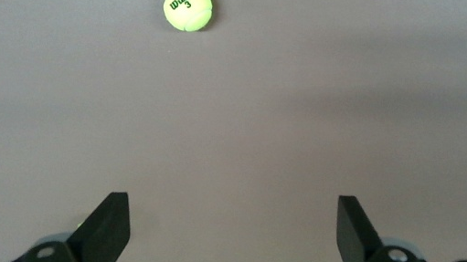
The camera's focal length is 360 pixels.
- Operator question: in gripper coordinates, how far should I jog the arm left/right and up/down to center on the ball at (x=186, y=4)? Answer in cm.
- 8.6 cm left, 14.0 cm up
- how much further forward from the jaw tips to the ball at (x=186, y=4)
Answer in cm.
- roughly 33.8 cm
